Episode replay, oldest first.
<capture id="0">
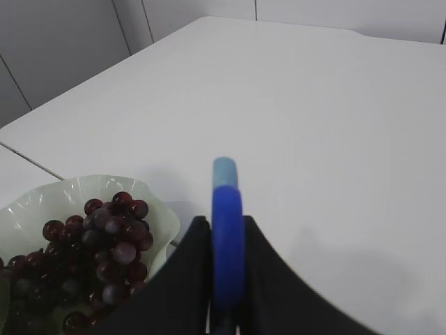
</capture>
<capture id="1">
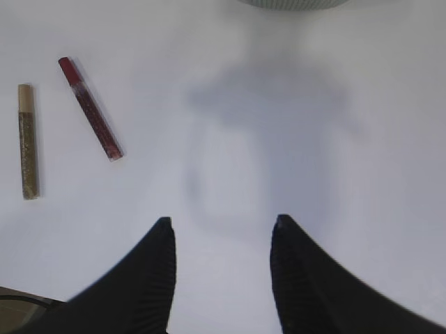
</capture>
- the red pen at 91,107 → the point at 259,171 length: 7.8 inches
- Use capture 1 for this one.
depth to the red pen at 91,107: 15.1 inches
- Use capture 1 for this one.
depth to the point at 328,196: 14.7 inches
